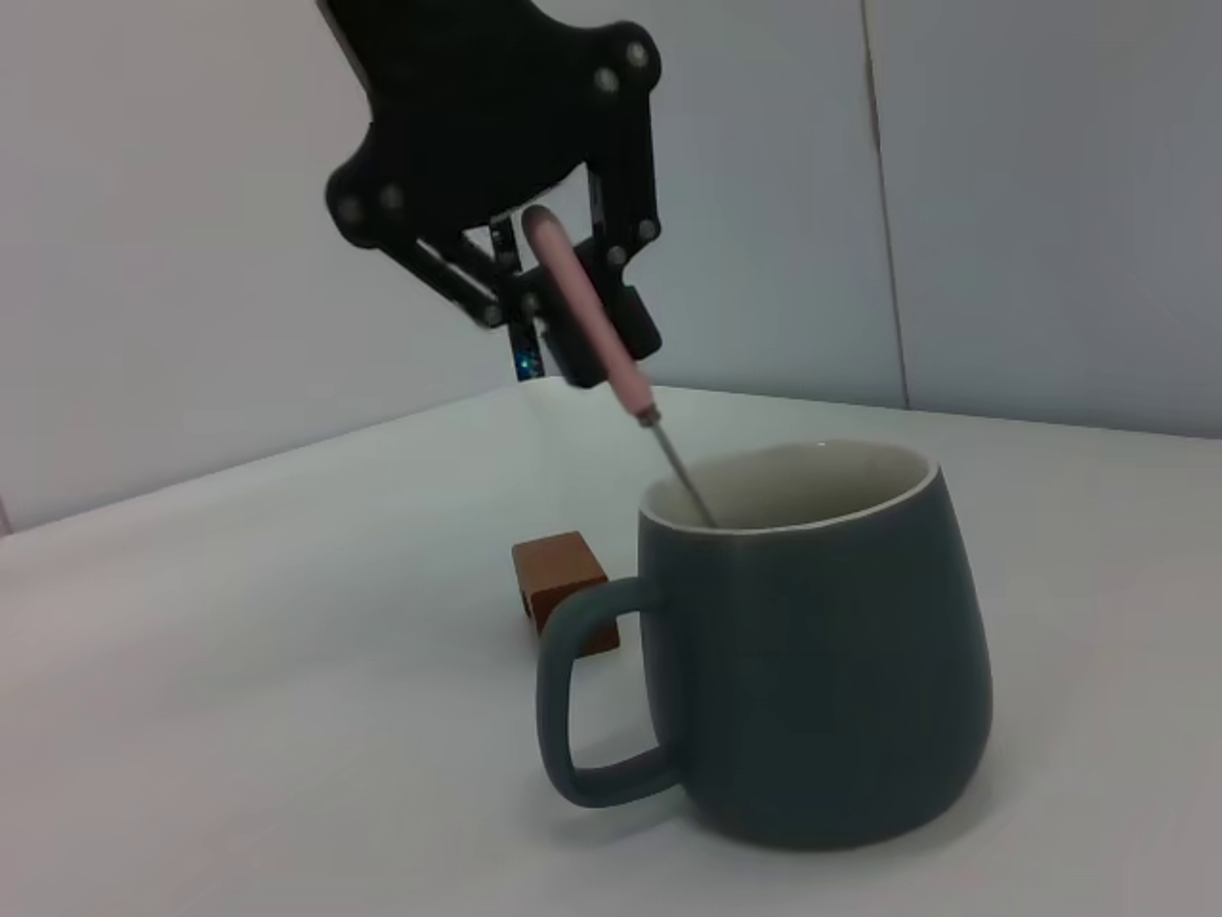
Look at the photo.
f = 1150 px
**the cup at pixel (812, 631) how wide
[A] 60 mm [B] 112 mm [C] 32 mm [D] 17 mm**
[B]

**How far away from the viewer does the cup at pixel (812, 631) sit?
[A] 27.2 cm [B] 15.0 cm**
[A]

